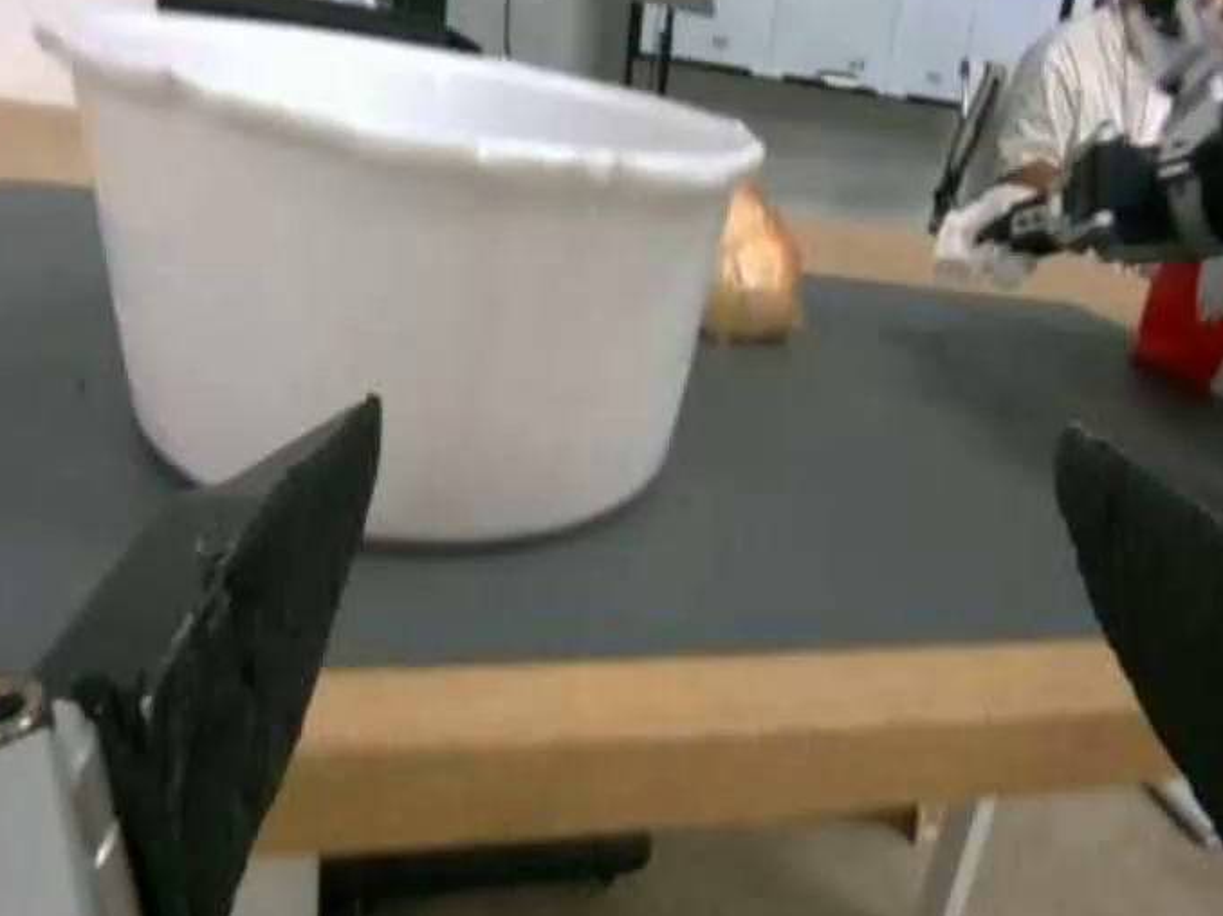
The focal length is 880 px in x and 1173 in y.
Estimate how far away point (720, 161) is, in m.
0.264
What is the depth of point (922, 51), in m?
3.083
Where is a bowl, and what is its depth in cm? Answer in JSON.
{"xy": [397, 273], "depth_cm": 22.9}
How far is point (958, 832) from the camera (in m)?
1.144
